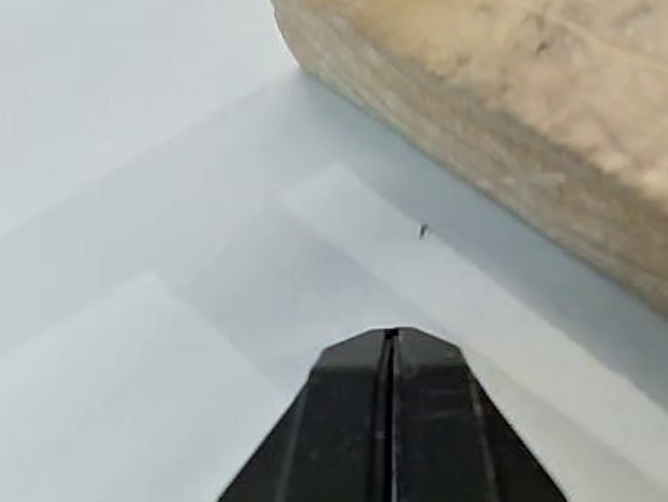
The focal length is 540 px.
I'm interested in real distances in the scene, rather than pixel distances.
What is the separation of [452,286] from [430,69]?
1.46 inches

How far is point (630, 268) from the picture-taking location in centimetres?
8.4

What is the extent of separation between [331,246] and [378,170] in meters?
0.020

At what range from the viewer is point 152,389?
10.7 cm

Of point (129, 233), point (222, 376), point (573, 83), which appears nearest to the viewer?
point (573, 83)

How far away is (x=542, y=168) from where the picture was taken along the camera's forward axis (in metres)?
0.085

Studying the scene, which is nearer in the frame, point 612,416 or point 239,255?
point 612,416

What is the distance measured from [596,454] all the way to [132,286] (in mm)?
96

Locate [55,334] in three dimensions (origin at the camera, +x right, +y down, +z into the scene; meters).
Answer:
(-0.058, 0.018, 0.120)

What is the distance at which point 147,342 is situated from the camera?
0.367ft

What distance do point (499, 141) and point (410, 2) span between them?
3.1 cm

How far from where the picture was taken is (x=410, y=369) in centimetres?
8.2

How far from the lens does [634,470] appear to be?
3.04 inches

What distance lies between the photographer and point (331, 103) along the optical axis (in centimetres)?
12.8

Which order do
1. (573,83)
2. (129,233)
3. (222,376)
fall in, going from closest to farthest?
(573,83), (222,376), (129,233)

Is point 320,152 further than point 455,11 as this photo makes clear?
Yes

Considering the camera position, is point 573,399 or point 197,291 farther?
point 197,291

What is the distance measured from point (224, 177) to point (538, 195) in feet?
0.226

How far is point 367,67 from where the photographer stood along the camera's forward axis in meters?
0.110

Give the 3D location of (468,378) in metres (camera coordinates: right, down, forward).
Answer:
(0.020, 0.019, 0.079)

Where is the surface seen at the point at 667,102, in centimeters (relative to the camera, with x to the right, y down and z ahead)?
(4.6, -2.0, 7.3)

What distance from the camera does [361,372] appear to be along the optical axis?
3.14 inches

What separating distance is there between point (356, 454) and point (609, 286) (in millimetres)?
57
